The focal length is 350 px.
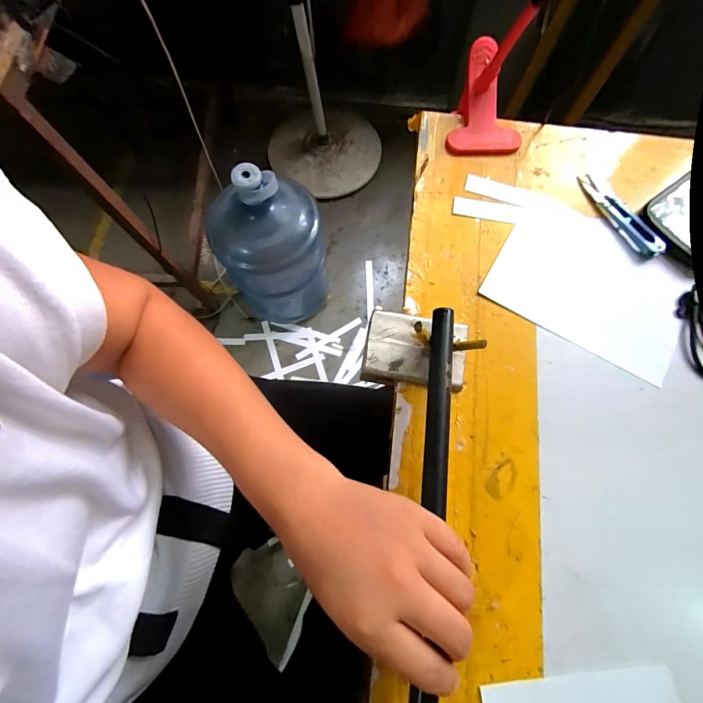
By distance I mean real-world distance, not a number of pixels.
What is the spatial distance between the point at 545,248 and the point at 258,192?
1.761 feet

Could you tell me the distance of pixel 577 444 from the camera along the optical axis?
0.901 ft

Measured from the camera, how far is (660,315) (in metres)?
0.304

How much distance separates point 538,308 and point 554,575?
0.674 ft

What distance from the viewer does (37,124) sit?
1.567 feet

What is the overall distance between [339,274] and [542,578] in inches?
39.01

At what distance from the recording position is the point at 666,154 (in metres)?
0.348

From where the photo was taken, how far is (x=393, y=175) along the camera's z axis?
118.7 centimetres

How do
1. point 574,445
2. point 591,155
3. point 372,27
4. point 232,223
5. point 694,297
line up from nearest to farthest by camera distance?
point 574,445, point 694,297, point 591,155, point 232,223, point 372,27

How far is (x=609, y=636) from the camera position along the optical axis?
0.773 ft

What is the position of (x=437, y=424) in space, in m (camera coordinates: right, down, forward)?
(0.061, 0.051, 0.245)

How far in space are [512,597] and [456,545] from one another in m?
0.079

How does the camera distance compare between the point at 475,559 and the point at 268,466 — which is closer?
the point at 268,466

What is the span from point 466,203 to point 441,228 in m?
0.039

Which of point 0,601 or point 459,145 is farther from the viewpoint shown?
point 459,145

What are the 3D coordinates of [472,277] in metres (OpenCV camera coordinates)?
(0.109, -0.067, 0.313)

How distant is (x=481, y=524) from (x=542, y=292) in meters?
0.202

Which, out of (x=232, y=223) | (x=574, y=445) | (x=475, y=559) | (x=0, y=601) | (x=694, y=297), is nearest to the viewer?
(x=0, y=601)

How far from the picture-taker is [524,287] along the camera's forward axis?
0.311 metres

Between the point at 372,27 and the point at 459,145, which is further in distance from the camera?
the point at 372,27

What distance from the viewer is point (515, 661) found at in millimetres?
231

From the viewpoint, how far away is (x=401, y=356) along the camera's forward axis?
0.288m

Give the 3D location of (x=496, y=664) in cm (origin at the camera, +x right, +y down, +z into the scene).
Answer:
(9.6, 20.8, 23.1)
